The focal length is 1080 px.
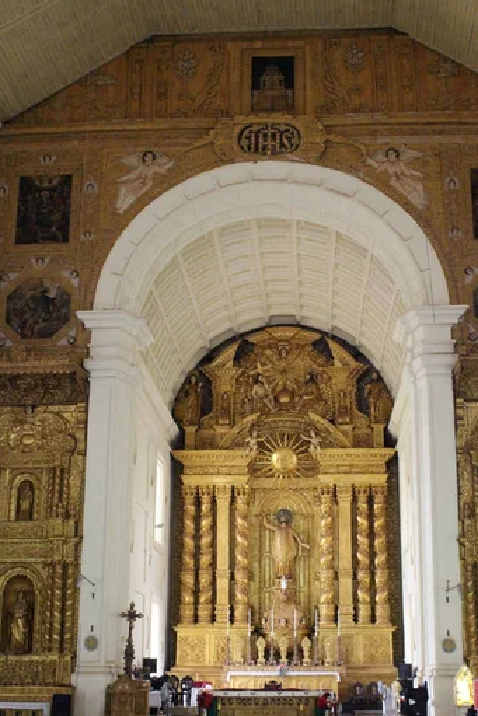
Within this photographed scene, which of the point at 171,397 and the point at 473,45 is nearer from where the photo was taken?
the point at 473,45

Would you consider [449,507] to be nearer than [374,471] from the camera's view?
Yes

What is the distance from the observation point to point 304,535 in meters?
29.8

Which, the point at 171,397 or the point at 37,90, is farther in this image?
the point at 171,397

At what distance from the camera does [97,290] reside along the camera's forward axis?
21513mm

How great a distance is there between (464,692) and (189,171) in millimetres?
11332

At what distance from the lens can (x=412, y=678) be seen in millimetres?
20346

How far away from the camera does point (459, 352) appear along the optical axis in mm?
20589

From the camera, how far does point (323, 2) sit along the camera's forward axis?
21969mm

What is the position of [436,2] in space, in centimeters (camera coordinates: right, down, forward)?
(380, -684, 2086)

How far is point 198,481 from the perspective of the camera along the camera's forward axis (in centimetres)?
2993

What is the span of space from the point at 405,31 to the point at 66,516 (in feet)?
39.5

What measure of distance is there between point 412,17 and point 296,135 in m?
3.29

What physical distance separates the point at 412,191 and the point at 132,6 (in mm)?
6718

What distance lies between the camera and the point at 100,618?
1965 cm

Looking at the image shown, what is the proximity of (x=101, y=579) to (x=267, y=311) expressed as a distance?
475 inches

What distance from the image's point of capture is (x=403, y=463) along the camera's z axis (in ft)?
90.8

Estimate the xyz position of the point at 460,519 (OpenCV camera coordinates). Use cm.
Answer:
(407, 296, 1983)

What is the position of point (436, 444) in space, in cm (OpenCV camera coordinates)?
(370, 163, 2023)

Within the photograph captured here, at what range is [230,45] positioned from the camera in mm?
22893

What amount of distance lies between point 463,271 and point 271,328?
407 inches
